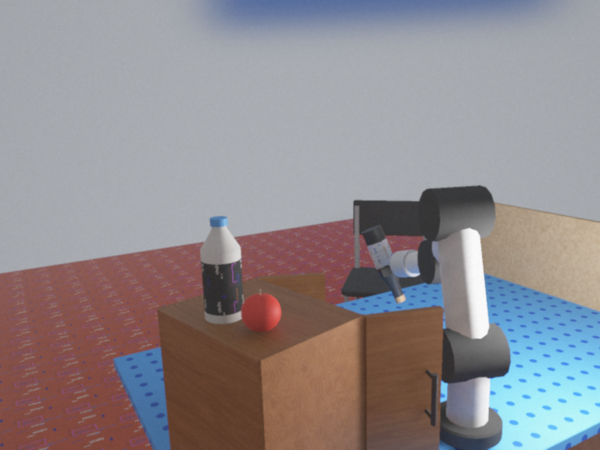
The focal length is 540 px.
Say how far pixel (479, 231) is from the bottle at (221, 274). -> About 21.0 inches, straight-line.
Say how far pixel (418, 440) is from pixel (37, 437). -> About 78.0 inches, straight-line.
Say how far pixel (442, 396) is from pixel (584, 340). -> About 21.6 inches, straight-line.
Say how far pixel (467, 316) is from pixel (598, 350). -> About 26.0 inches, straight-line.
